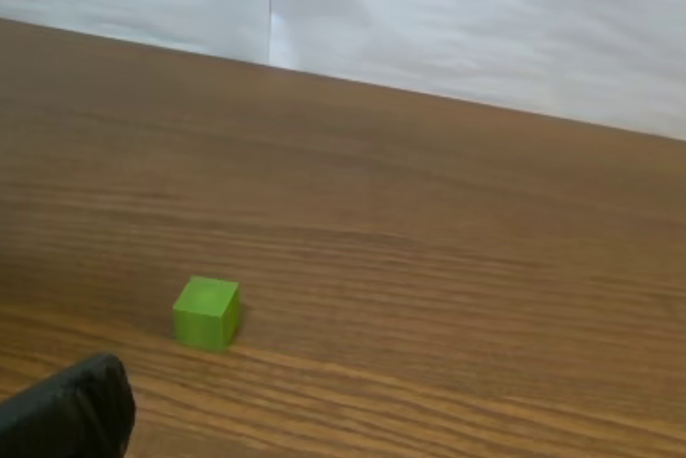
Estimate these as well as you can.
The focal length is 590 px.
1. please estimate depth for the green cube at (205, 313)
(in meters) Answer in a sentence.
The z-distance from the camera to the green cube at (205, 313) is 0.303m.
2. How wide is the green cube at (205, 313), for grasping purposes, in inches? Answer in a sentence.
A grasp on the green cube at (205, 313) requires a jaw opening of about 1.4in.
